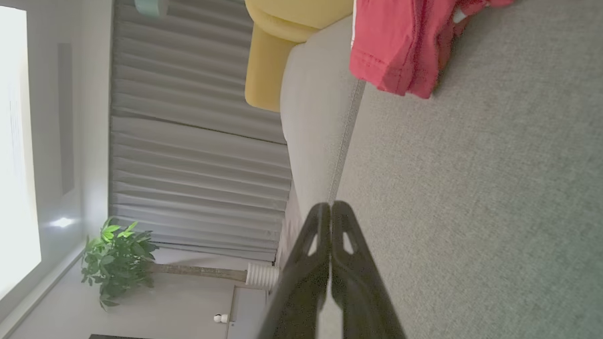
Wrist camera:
Tell me if the surface at column 101, row 291 is farther away than the surface at column 204, row 204. (Y/N)
N
Work out how far the surface at column 582, row 67 is from the camera's viewpoint. No need to be exact.
Somewhere near 13 cm.
In this image, which is closer: the surface at column 497, row 322 or the surface at column 365, row 204?
The surface at column 497, row 322 sits closer.
Along the viewing direction, how far away is the surface at column 282, row 64? No need to be exact.
The depth is 290 cm.
Tell me the distance from the camera to the surface at column 342, row 90. No need to be exact.
It's 67 cm away.
Work out how far the surface at column 497, row 322 is from the surface at column 582, row 67. No need to be exact.
~12 cm
Measure how far the surface at column 365, row 204 and the surface at column 342, row 90 are from each other. No need to be exact.
They're about 40 cm apart.
